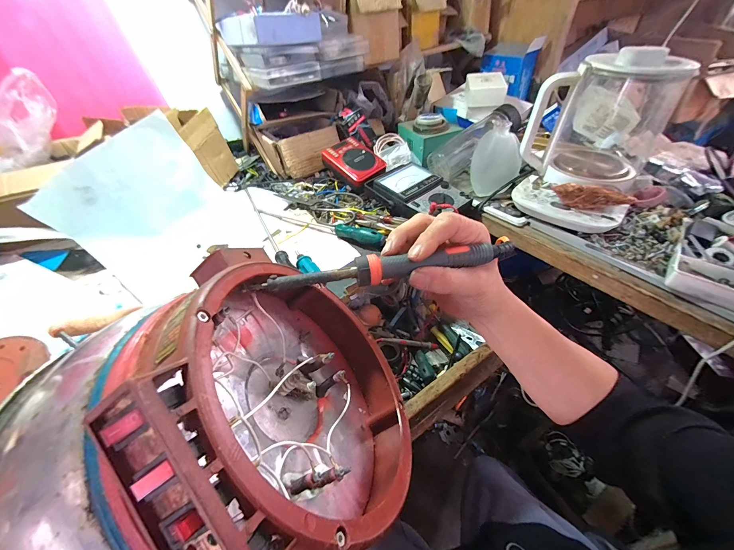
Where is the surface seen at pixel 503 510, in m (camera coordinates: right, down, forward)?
(0.234, 0.405, 0.531)

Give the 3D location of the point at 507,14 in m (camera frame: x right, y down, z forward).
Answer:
(0.396, -0.733, 0.870)

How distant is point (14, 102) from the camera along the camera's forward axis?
51.0cm

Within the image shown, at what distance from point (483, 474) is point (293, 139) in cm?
81.5

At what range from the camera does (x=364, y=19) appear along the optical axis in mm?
652

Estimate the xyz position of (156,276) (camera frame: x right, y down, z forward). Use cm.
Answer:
(-37.1, 0.2, 54.4)

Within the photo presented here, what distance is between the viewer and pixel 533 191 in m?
0.545

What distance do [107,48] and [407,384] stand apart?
3.051 ft

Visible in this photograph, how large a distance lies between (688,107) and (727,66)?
15.1 cm

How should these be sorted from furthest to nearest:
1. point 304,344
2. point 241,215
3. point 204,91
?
point 204,91 > point 241,215 > point 304,344

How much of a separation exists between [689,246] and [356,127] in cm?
59.9

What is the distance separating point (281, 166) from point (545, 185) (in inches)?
21.16

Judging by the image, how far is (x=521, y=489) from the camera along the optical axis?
0.588 metres

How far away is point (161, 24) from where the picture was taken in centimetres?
69.7

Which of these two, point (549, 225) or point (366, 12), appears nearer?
point (549, 225)

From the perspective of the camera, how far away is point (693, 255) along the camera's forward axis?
41.2cm

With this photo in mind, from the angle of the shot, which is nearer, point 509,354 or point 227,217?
point 509,354

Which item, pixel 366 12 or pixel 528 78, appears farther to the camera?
pixel 528 78

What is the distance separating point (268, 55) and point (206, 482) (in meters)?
0.676

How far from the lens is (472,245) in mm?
272

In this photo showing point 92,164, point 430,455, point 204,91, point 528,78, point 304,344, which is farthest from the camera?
point 430,455

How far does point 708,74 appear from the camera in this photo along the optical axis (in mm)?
1224

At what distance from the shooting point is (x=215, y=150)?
66.0cm
